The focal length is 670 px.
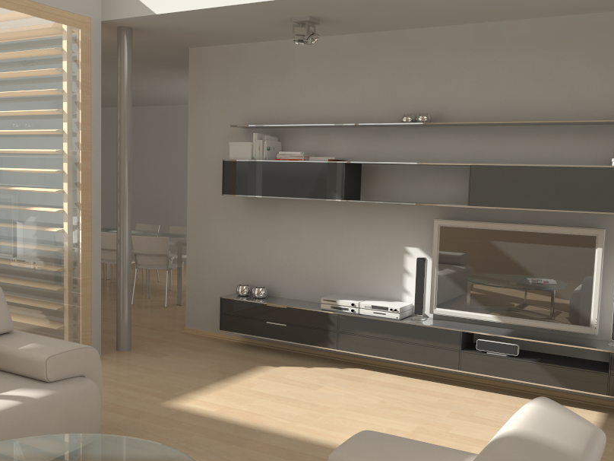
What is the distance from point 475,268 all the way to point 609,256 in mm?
927

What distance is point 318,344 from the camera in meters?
5.47

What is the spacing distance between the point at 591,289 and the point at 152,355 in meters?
3.50

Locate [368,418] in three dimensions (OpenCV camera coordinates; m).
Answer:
(0.39, 1.20, 4.28)

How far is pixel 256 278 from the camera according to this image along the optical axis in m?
6.13

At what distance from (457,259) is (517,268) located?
45cm

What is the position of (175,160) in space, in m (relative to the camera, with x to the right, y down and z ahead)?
(-2.22, -1.17, 11.54)

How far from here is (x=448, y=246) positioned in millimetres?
5081

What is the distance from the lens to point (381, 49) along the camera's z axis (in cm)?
539

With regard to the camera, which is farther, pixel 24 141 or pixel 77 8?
pixel 77 8

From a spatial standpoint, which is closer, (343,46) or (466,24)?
(466,24)

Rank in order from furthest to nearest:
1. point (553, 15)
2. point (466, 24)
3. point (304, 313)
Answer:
point (304, 313) → point (466, 24) → point (553, 15)

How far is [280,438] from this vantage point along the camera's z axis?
3903mm

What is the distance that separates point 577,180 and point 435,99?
4.29ft

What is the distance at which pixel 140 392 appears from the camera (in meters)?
4.68

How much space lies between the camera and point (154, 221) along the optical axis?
38.9ft

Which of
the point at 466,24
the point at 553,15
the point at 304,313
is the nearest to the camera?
the point at 553,15

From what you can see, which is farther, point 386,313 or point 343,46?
point 343,46

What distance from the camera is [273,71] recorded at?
19.5ft

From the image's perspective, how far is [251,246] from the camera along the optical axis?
241 inches

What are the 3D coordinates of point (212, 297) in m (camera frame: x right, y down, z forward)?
(-0.89, 0.63, 6.40)

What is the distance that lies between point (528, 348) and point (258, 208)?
261cm

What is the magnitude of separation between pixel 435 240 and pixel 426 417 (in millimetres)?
1413
